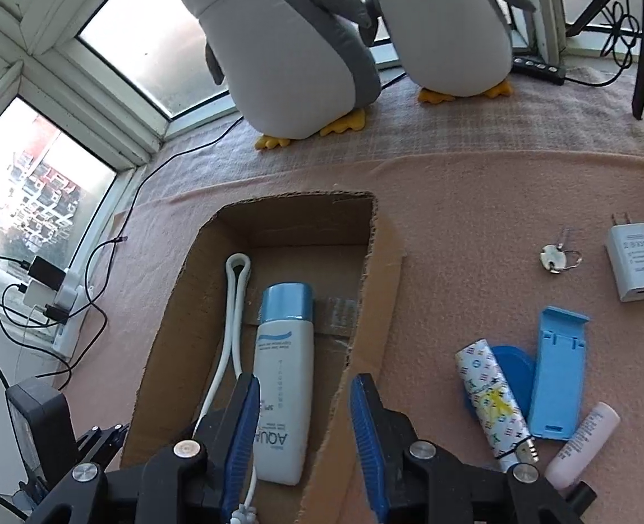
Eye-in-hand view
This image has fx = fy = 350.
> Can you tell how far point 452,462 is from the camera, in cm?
Around 6.7 centimeters.
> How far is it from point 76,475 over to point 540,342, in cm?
The distance is about 22.2 centimeters.
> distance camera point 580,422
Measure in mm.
149 millimeters, roughly.
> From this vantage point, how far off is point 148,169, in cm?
The camera is 61.7 centimeters from point 148,169.
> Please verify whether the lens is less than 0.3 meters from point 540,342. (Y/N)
Y
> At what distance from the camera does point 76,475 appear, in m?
Point 76,475 sits about 0.054 meters away.
